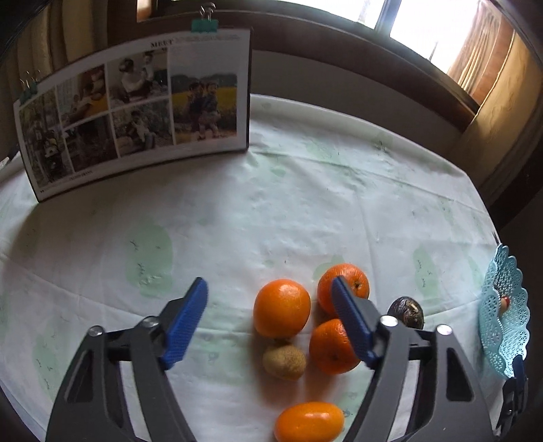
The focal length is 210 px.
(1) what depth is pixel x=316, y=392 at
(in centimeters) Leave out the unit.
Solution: 11.1
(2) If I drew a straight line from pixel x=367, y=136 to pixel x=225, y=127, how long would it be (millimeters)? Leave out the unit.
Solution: 228
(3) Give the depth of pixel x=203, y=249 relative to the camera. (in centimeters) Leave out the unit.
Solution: 15.8
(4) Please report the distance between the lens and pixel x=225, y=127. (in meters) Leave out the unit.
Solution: 0.203
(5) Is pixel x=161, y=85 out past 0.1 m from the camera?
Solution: yes
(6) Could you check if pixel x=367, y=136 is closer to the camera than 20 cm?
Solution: no
